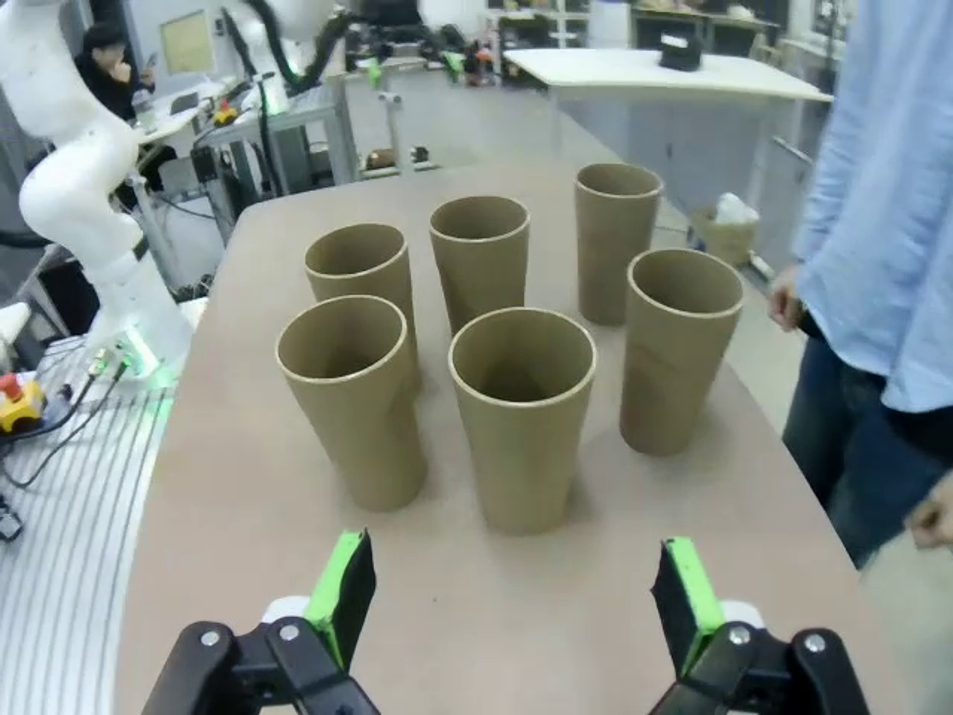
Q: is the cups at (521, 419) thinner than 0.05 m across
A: no
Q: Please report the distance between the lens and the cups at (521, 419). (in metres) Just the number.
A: 0.285
